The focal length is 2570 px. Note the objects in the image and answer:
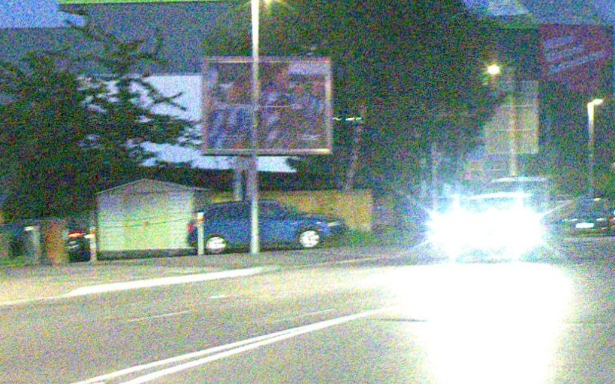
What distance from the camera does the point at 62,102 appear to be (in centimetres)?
7204

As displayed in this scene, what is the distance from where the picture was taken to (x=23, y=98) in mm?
75402

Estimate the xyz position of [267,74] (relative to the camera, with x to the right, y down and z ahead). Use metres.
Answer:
(-1.14, -3.36, 74.07)

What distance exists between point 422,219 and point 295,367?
5592 cm

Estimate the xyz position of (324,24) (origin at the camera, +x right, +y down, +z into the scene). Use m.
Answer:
(0.50, -4.79, 74.32)

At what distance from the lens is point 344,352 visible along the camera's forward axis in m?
22.3

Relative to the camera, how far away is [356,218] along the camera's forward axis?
71.2 m

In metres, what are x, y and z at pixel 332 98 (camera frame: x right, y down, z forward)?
(0.71, -2.66, 73.90)

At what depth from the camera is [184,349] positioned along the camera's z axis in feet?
75.0

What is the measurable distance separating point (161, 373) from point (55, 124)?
5485 cm

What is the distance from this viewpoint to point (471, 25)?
247ft

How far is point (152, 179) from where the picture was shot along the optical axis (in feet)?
243

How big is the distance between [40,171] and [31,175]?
4.62 meters

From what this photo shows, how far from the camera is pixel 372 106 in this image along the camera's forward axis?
257 feet

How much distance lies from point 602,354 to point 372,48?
168 feet

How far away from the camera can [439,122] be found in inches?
3076
